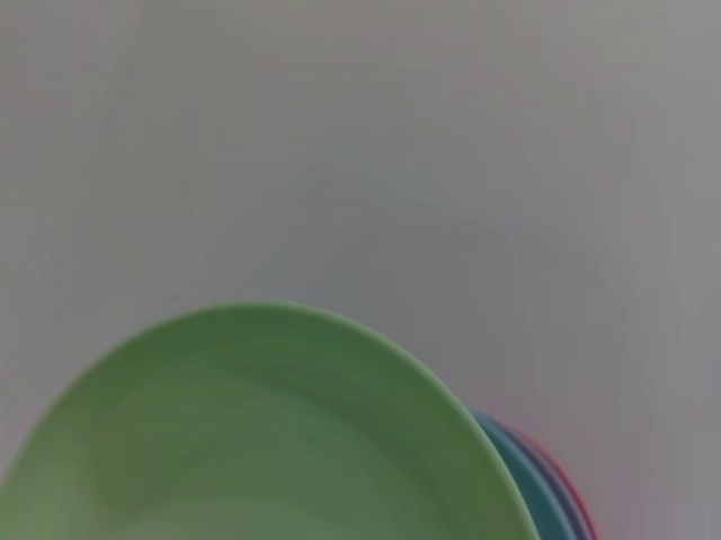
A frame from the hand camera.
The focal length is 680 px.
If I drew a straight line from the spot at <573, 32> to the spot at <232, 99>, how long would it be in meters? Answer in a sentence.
A string stretched from the spot at <573, 32> to the spot at <232, 99> would measure 0.215 meters.

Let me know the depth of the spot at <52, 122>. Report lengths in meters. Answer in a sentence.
From where the picture was taken, the spot at <52, 122> is about 0.450 meters away.

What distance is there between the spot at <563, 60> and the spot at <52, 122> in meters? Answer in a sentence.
A straight line from the spot at <563, 60> to the spot at <52, 122> would be 0.325 meters long.

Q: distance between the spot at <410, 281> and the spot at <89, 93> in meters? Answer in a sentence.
Between the spot at <410, 281> and the spot at <89, 93>, the distance is 0.244 meters.

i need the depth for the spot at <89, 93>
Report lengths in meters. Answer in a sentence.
Relative to the camera, the spot at <89, 93> sits at a depth of 0.450 meters.

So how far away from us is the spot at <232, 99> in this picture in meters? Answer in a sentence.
The estimated depth of the spot at <232, 99> from the camera is 0.446 meters.

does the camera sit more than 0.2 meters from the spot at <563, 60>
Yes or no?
Yes

